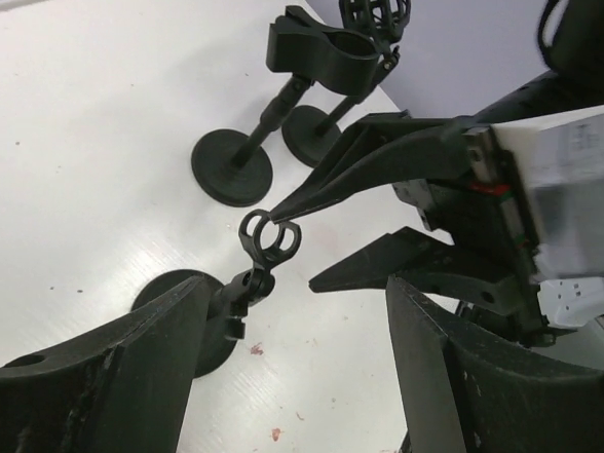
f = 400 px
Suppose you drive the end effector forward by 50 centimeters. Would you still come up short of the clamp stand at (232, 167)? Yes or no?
no
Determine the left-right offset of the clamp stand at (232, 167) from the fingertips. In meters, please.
left by 0.098 meters
